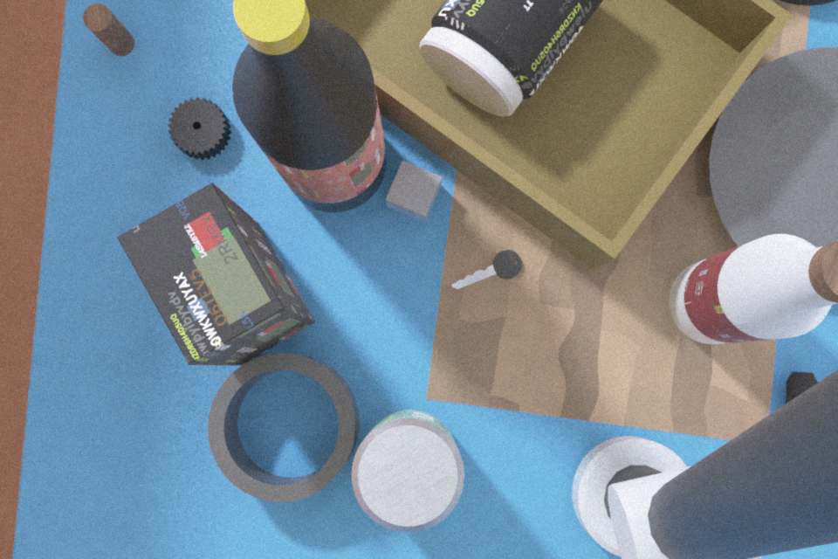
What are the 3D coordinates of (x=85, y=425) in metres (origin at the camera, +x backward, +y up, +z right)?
(-0.688, -0.104, -0.237)

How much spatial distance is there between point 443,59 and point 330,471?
28.3 centimetres

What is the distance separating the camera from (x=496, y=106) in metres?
0.665

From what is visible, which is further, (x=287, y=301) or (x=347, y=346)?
(x=347, y=346)

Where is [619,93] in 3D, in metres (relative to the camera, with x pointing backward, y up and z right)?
(-0.704, 0.135, 0.146)

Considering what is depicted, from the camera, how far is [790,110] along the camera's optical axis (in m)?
0.701

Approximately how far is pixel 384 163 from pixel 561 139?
0.131 metres

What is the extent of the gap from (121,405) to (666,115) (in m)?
0.443

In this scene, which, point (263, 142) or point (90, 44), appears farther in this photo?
point (90, 44)

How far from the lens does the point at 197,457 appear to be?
26.98 inches

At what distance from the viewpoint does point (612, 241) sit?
0.622 meters

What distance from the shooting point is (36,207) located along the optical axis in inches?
40.32

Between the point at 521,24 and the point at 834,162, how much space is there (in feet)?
0.847

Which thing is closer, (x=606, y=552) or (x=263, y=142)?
(x=263, y=142)

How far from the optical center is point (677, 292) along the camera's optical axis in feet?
2.203

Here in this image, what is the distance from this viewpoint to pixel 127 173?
704mm

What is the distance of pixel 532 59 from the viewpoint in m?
0.633

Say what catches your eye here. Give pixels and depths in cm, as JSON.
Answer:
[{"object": "jar", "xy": [501, 46], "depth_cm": 62.1}]
